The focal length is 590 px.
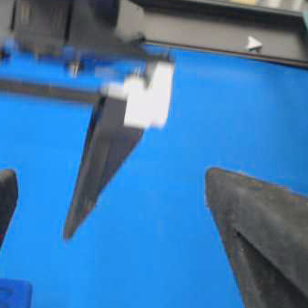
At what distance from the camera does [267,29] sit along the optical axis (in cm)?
91.1

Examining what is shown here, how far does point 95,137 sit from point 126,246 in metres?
0.27

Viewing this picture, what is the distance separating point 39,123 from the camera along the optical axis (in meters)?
0.62

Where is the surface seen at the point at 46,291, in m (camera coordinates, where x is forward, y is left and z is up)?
(0.458, 0.084, -0.107)

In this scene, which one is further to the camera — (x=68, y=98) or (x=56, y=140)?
(x=56, y=140)

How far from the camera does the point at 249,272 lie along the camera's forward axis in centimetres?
12.9

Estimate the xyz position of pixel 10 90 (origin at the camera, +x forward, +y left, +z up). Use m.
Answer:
(0.266, 0.065, 0.029)

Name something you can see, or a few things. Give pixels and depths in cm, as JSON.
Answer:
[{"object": "black frame rail", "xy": [225, 18], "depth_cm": 90.7}]

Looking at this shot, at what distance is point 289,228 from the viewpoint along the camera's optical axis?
10.3cm

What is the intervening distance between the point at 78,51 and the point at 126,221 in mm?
305

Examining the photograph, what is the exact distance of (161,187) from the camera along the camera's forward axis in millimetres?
585

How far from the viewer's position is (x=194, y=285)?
1.640ft

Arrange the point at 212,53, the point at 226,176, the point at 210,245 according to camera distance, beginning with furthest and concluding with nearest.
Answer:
the point at 212,53 → the point at 210,245 → the point at 226,176

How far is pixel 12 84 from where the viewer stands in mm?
264

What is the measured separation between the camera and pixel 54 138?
0.61 meters

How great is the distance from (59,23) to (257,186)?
0.15 meters

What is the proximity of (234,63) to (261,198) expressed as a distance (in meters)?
0.70

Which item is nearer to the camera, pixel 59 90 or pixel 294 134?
pixel 59 90
